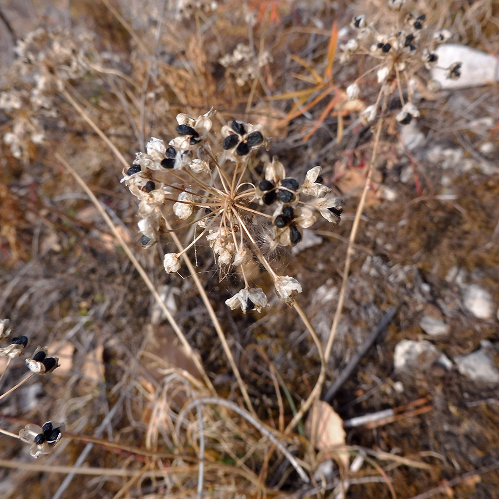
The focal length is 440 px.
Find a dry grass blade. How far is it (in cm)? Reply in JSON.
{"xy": [249, 420], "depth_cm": 17.6}
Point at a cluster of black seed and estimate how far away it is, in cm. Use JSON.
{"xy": [242, 139], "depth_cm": 10.9}
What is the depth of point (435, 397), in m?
0.174
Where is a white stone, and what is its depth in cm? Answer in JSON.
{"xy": [415, 355], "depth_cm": 18.1}
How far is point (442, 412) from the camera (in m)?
0.170
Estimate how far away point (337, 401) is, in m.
0.185
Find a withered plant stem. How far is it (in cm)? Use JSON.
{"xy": [352, 239], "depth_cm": 15.3}
